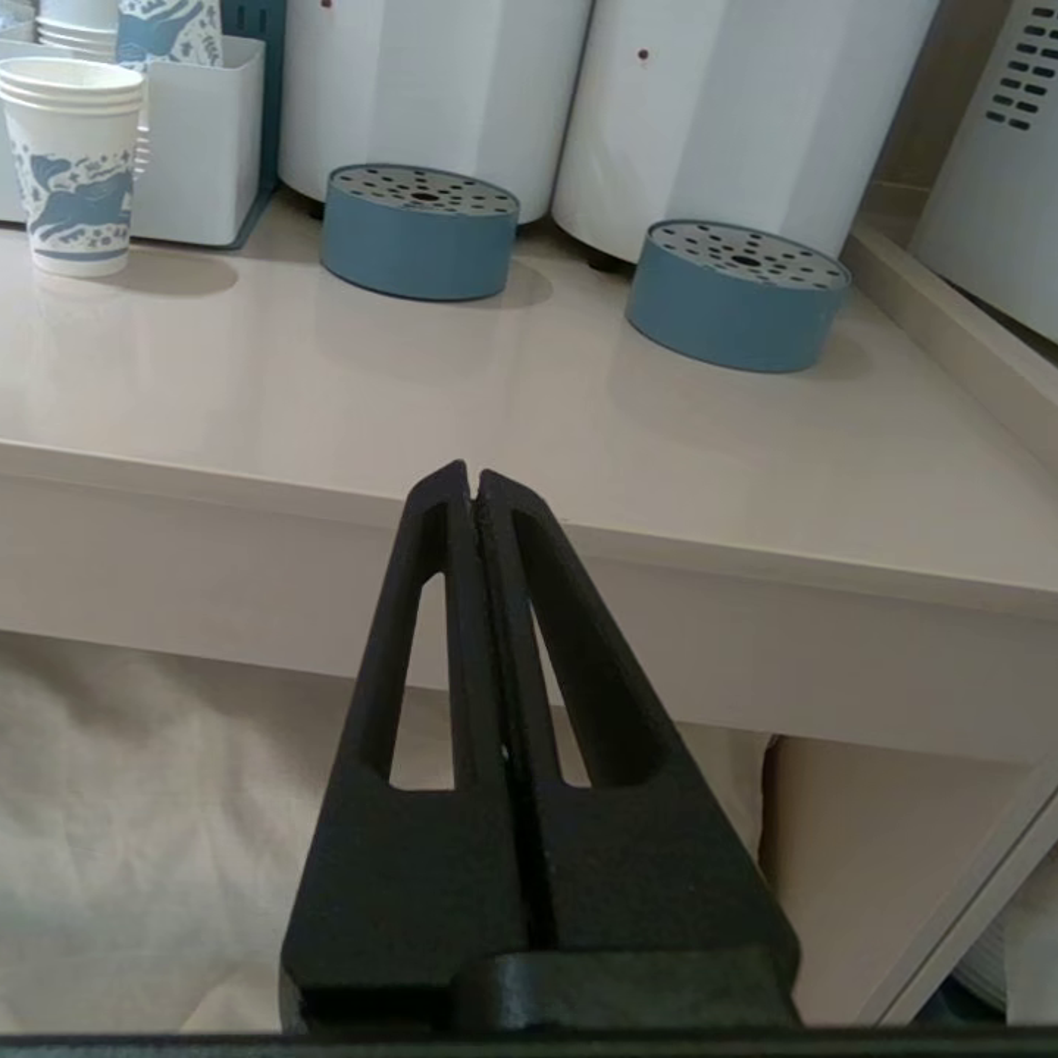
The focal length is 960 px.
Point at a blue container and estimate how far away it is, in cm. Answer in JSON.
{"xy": [738, 291], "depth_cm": 52.1}
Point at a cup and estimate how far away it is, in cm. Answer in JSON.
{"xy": [72, 100], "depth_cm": 47.4}
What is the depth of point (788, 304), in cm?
52.2
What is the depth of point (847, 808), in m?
0.62
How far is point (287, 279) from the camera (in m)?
0.57
